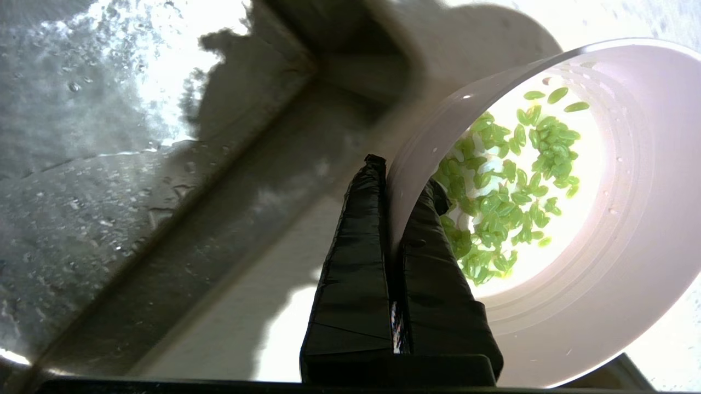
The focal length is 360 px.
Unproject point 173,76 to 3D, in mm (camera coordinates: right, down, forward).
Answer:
(-162, -114, 321)

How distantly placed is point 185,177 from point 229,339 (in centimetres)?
18.4

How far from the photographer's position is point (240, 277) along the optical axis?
37.5cm

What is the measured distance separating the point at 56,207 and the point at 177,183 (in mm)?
117

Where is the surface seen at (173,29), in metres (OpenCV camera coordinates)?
(-0.153, -0.149, 0.305)

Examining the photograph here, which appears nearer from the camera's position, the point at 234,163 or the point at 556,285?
the point at 556,285

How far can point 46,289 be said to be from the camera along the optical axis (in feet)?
1.24

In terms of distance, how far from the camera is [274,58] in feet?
1.08

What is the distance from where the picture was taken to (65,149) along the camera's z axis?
0.33m

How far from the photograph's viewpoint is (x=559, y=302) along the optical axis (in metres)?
0.17

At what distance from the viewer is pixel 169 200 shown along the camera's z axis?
1.200 ft

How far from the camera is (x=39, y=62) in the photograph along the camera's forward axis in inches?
11.73

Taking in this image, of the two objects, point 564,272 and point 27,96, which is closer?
point 564,272

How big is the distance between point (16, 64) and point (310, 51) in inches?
9.63

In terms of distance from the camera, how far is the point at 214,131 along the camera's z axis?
347 millimetres

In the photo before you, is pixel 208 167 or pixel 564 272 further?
pixel 208 167

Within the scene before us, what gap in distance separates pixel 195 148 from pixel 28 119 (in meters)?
0.14

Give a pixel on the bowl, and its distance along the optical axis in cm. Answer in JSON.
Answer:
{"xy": [553, 306], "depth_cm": 17.1}
